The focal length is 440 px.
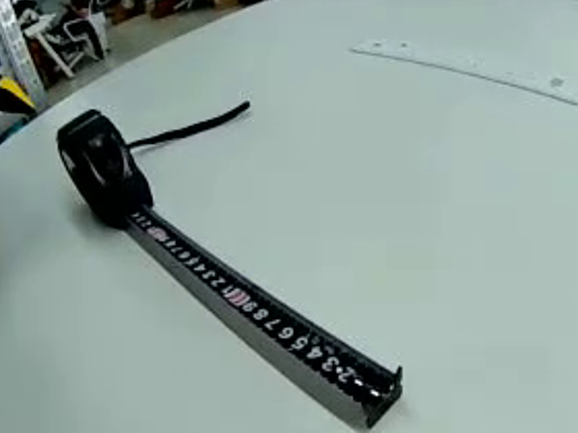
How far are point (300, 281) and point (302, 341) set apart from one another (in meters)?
0.055

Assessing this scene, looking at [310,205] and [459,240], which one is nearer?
[459,240]

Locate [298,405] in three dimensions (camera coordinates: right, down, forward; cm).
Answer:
(0.2, 9.0, 19.5)

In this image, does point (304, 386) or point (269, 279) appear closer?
point (304, 386)

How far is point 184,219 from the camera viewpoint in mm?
330

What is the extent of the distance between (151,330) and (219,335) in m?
0.047

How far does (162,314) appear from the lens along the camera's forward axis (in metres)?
0.260

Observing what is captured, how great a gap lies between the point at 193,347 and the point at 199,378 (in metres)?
0.022

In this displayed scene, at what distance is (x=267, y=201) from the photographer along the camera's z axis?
324mm

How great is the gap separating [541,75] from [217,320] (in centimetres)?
41.6

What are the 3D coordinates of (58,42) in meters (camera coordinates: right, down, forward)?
(-2.384, -1.774, 3.742)

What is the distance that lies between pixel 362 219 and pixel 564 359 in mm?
155

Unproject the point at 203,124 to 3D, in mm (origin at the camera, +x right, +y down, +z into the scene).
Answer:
(-89, -94, 437)

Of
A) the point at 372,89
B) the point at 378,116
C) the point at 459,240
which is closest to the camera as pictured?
the point at 459,240

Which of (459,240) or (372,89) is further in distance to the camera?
(372,89)

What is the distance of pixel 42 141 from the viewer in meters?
0.575

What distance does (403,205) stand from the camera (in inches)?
11.27

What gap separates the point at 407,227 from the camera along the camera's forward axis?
0.269 meters

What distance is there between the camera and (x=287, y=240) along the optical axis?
0.935 feet

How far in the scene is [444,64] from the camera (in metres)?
0.454

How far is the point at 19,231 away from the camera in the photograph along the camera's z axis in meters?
0.392

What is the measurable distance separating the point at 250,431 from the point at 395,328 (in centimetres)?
9.0

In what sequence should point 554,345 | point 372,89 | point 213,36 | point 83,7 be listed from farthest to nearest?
1. point 83,7
2. point 213,36
3. point 372,89
4. point 554,345
